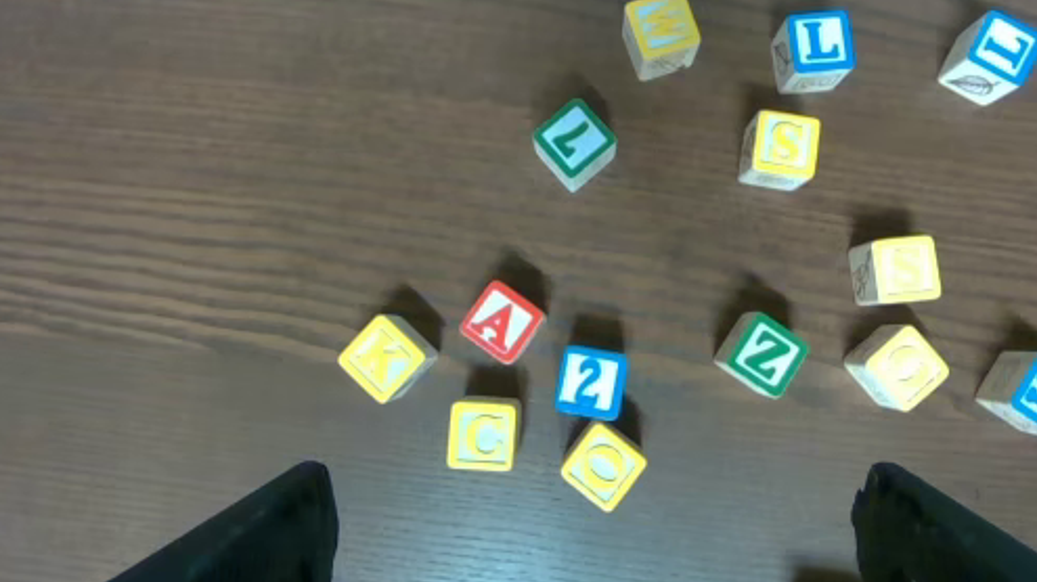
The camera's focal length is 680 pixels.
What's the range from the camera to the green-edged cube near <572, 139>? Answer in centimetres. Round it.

It's roughly 32 centimetres from the lens.

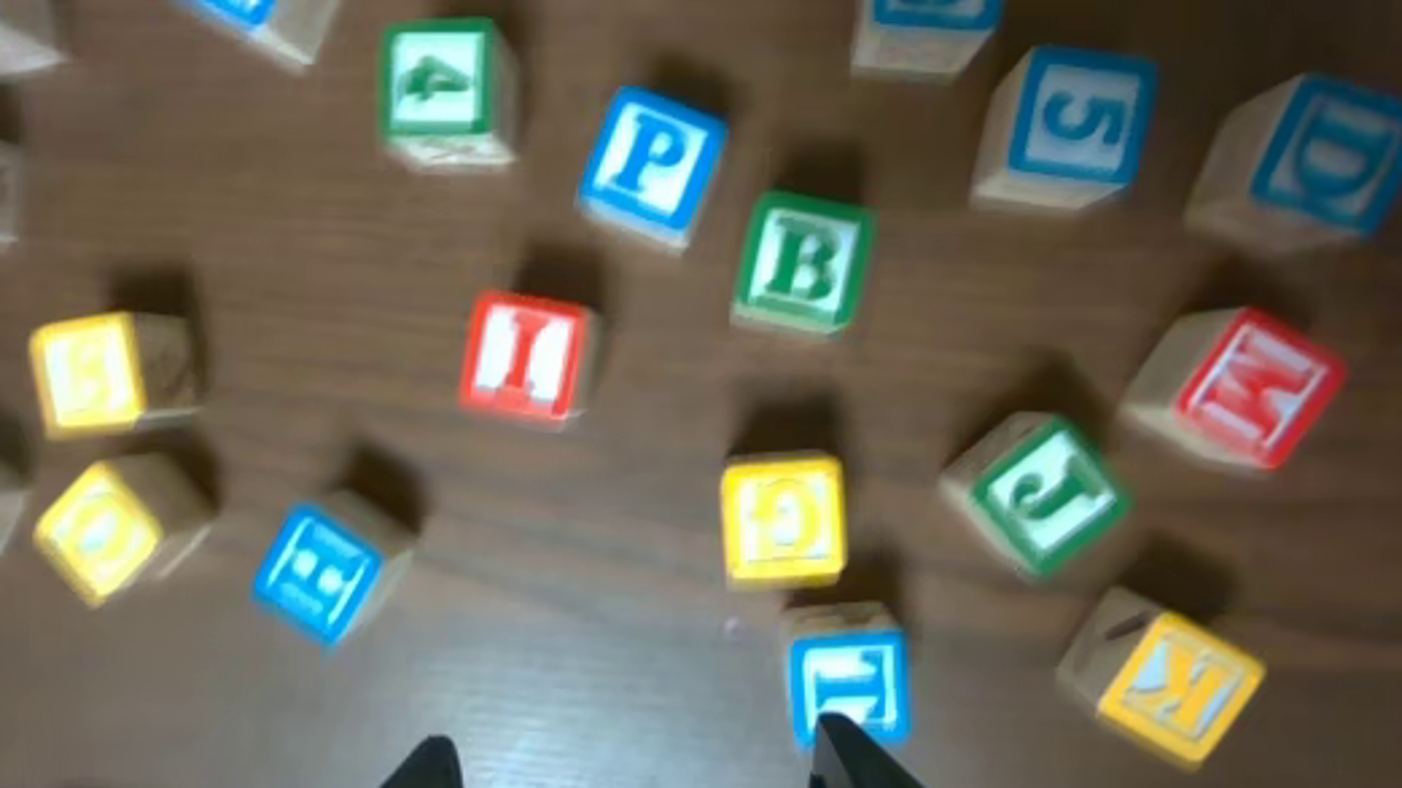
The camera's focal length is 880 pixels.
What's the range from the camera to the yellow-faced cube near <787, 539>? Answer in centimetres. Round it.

It's roughly 23 centimetres from the lens.

